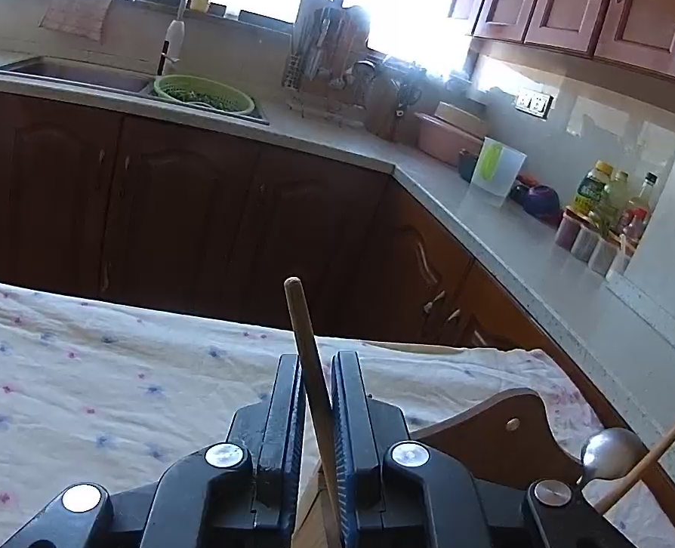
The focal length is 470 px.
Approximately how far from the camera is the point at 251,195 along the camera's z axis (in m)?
1.187

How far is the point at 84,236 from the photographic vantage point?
112.2 cm

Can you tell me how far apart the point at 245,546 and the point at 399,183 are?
3.865ft

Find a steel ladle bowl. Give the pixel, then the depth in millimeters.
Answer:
(612, 453), 203 millimeters

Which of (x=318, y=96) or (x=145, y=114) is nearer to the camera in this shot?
(x=145, y=114)

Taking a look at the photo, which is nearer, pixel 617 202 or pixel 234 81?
pixel 617 202

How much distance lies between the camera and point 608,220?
106.7 cm

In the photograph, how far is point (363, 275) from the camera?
4.284 ft

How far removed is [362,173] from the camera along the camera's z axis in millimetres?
1227

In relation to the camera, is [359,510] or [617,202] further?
[617,202]

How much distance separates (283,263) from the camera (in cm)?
131.4

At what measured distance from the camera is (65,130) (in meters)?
0.970

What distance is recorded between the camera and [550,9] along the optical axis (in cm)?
106.1

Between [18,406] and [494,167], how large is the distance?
1.154 m

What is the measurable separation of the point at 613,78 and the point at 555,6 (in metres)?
0.259

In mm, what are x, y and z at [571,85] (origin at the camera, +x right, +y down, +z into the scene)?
(796, -616, 1331)

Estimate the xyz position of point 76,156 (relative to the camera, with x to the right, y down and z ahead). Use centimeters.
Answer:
(-65.2, -28.9, 101.1)

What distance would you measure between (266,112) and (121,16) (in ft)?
2.131

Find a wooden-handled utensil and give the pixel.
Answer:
[309, 358]
